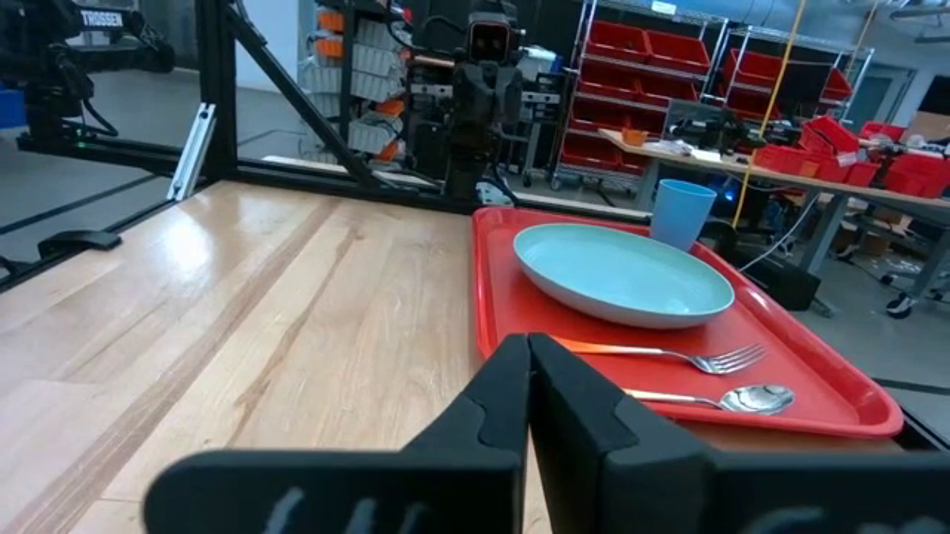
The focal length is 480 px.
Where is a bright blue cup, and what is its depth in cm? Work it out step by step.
Pixel: (683, 211)
Edge pixels: (654, 203), (703, 222)
Apparent size = √((703 − 654)² + (222 − 203)²) = 53 px
Real size ≈ 7.0 cm
Distance = focal length × real size ÷ apparent size = 480 × 7.0 ÷ 53 = 63.4 cm
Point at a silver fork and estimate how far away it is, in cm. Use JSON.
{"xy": [668, 353], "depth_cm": 43.1}
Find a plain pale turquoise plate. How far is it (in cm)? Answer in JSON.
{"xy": [624, 275], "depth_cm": 58.7}
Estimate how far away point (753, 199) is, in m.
3.424
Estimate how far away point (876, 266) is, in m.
3.560
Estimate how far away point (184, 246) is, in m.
0.490
